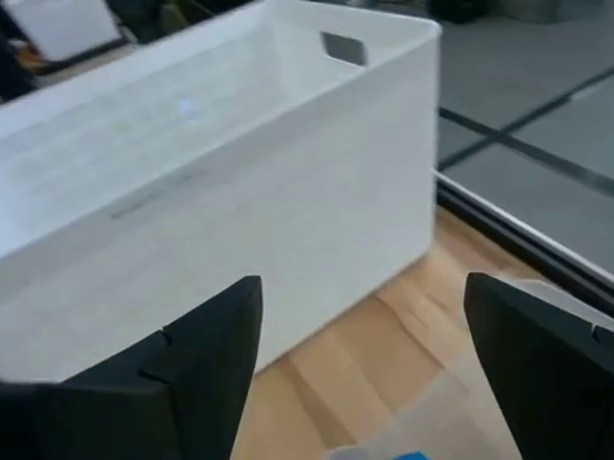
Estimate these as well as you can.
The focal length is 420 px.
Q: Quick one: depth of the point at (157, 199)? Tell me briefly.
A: Close to 9.2 inches.
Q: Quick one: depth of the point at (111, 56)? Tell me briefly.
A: Close to 57.2 inches.
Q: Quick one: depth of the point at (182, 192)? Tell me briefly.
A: Close to 9.4 inches.
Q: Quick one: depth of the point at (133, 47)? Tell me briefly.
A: Close to 58.0 inches.
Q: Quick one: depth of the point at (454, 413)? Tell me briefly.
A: Close to 11.9 inches.
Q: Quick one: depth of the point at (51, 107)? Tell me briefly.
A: Close to 17.1 inches.
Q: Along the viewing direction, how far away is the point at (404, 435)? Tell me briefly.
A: Close to 11.8 inches.
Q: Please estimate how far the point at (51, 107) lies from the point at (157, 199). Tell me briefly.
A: approx 11.4 inches
